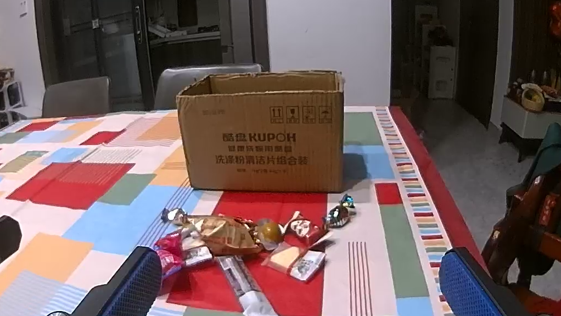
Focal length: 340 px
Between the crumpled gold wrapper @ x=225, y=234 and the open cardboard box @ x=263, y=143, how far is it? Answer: 153mm
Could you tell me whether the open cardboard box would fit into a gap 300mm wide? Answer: yes
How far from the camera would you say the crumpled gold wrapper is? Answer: 355mm
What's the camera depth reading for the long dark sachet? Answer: 300mm
